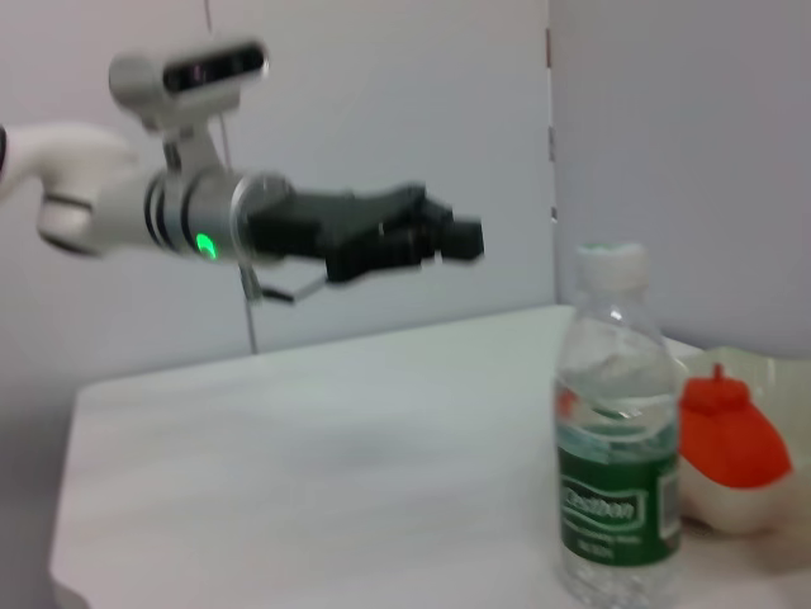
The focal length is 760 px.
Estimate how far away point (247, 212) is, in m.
0.453
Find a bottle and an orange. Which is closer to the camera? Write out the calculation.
Bottle: at (615, 433), depth ≈ 35.6 cm
Orange: at (729, 438), depth ≈ 43.6 cm
Compare the depths: 35.6 < 43.6
Answer: bottle
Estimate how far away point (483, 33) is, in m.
0.897
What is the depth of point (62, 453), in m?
0.820
